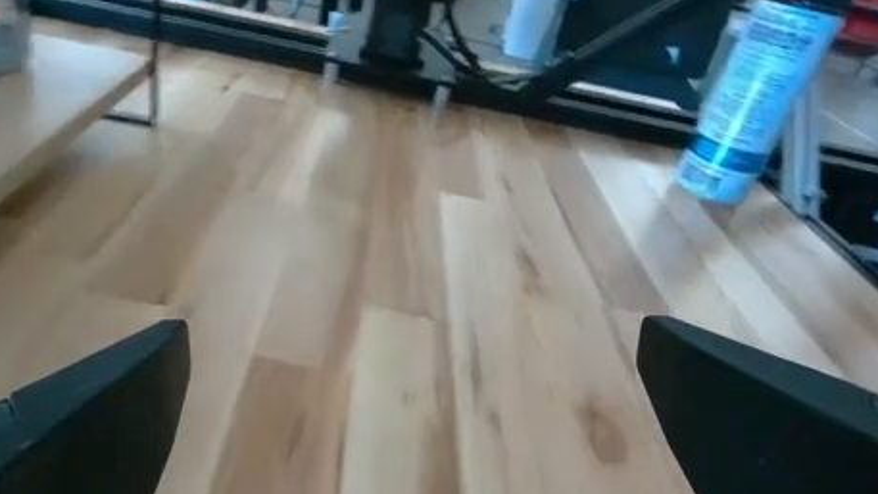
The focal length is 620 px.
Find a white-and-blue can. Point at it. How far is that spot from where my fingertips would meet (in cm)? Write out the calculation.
Where the fingertips would meet: pixel (421, 349), depth ≈ 11.0 cm
White-and-blue can: pixel (792, 29), depth ≈ 43.8 cm
Ahead = object depth - fingertip depth = 43.8 - 11.0 = 32.8 cm
Right of the fingertips ≈ 29.5 cm
Down from the fingertips ≈ -16.9 cm
Distance = sqrt(ahead^2 + right^2 + down^2) = sqrt(32.8^2 + 29.5^2 + (-16.9)^2) = 47.2 cm
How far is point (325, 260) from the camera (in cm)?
33.7
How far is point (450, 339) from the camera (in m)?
0.30
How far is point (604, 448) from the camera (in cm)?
25.8
